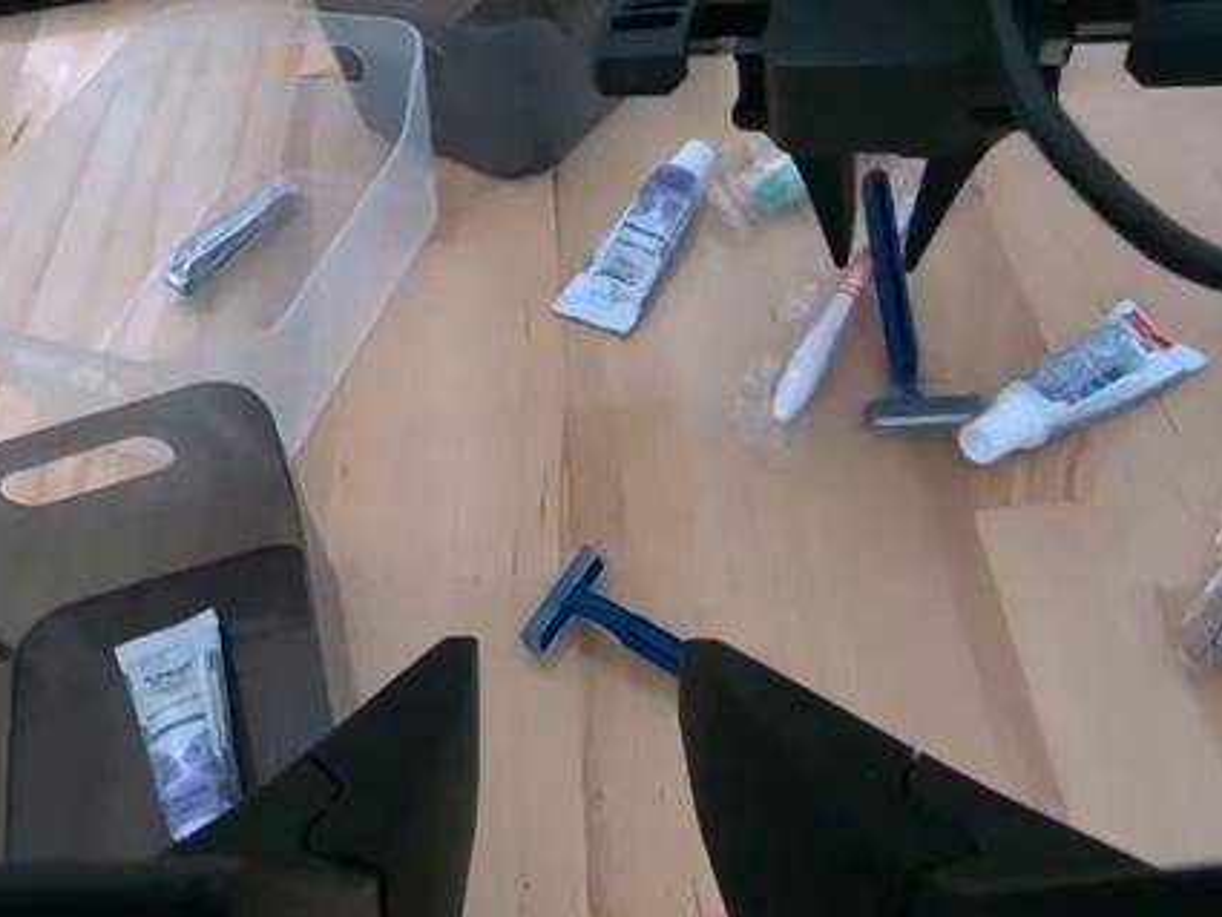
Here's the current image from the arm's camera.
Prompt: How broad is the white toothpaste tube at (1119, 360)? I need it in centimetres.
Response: 2.7 cm

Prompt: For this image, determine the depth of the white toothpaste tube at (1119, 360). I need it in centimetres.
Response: 33.2 cm

